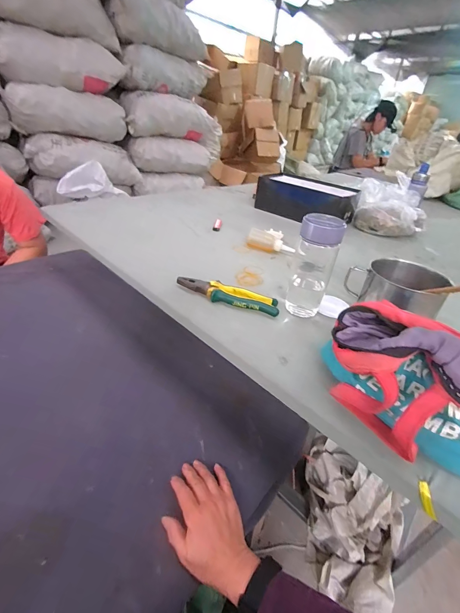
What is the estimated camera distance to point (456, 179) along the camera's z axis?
1.415 metres

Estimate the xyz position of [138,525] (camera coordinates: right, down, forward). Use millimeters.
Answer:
(-125, 297, 413)

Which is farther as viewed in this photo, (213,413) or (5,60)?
(5,60)

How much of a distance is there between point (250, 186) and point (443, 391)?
120.6 cm

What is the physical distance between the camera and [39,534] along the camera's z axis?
1.298ft

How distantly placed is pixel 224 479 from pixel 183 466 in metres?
0.067

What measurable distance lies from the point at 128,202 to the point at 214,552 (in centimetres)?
87.2

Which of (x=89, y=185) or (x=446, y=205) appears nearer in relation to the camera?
(x=446, y=205)

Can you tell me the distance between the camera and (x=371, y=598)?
574 millimetres

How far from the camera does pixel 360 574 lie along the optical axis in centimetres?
61.6

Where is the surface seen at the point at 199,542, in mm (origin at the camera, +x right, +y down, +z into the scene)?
(-38, 293, 380)

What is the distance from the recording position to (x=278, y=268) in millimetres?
694

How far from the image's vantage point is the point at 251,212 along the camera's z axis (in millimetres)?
1016

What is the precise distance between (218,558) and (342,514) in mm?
431

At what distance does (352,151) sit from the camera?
2.279m

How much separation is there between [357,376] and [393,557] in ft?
1.720

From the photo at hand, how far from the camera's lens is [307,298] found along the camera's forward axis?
53.6cm

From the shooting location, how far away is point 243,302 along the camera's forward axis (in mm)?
529

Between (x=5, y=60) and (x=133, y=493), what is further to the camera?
(x=5, y=60)

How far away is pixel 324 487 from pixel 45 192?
2480 millimetres

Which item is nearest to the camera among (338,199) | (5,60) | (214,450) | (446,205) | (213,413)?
(214,450)

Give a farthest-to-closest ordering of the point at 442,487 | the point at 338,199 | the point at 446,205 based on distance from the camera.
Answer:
1. the point at 446,205
2. the point at 338,199
3. the point at 442,487

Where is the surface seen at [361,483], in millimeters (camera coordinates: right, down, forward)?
(270, 362, 623)
